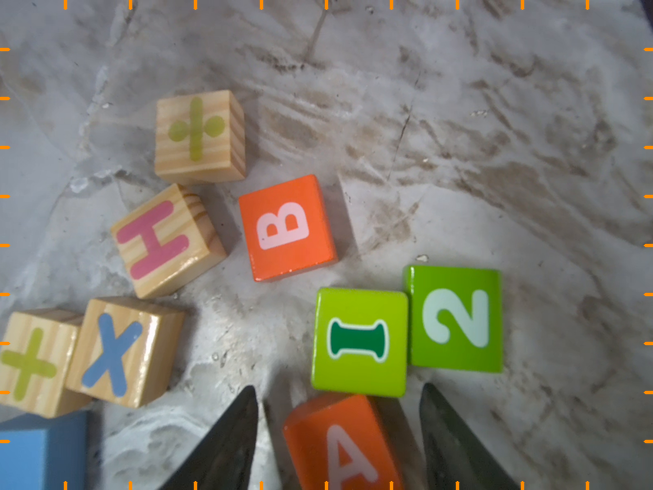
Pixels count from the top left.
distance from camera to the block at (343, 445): 3.4 in
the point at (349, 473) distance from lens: 3.3 in
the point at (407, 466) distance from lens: 3.7 in
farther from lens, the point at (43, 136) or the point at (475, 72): The point at (43, 136)
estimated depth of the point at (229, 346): 4.3 in
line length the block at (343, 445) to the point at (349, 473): 0.3 in
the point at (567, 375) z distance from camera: 3.6 in
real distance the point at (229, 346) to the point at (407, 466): 3.0 in
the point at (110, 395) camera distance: 3.9 in
